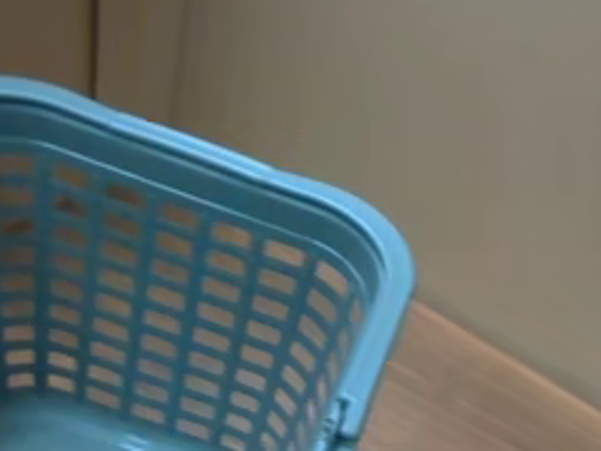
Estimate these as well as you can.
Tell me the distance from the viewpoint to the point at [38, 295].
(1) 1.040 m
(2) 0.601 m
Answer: 2
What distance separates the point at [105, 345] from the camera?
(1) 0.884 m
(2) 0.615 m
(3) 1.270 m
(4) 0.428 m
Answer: 2
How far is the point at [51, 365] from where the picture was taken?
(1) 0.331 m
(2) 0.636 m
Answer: 2
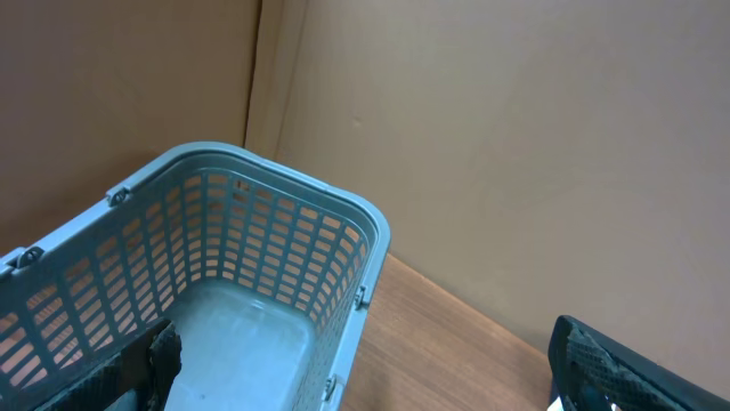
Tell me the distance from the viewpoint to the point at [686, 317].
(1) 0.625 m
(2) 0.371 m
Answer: 1
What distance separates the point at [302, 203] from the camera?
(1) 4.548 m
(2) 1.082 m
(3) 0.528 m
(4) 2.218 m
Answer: 3
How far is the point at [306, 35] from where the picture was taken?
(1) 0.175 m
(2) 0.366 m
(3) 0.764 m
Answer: 3
